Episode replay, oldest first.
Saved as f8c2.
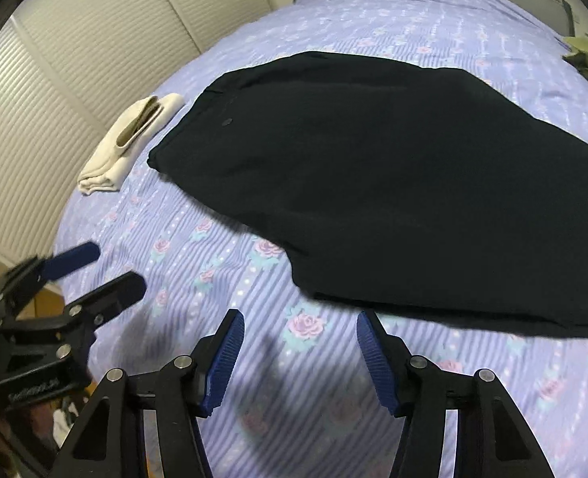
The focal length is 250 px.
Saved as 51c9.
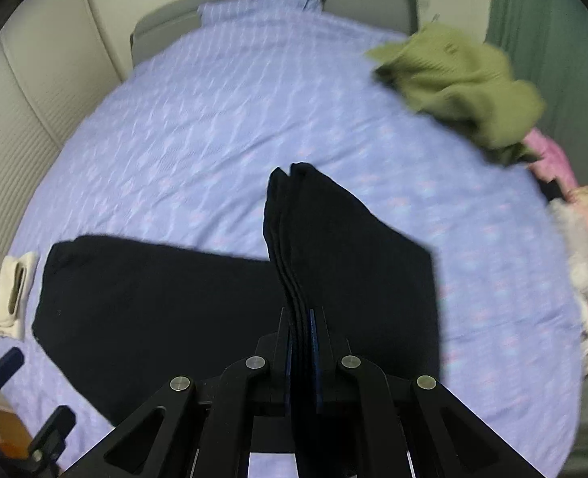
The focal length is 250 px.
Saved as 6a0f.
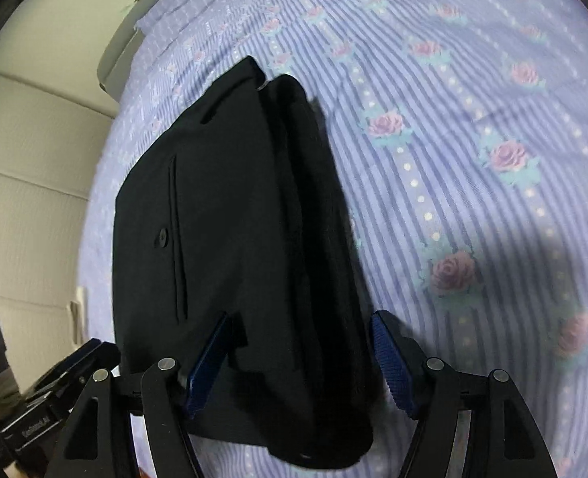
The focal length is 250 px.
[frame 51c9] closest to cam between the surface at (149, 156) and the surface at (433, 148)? The surface at (433, 148).
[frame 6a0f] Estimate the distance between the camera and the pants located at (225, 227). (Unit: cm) 14.0 centimetres.
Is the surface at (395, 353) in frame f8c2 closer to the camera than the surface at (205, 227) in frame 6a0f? Yes.
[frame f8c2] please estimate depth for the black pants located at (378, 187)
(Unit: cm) 16.5 centimetres.
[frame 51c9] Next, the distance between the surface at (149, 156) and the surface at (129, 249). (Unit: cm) 24.2 centimetres.
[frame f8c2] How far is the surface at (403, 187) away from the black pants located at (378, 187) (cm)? 1.8 centimetres.
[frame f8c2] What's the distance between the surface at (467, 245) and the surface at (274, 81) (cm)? 31.9 centimetres.
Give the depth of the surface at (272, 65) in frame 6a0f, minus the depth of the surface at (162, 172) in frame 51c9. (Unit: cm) -24.7 centimetres.
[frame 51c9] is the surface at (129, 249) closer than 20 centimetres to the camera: No.
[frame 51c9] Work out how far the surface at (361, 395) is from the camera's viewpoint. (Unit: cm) 6.1 centimetres.
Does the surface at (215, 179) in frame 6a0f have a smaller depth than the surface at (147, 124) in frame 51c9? Yes.
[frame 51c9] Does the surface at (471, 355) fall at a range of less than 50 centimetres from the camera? Yes.
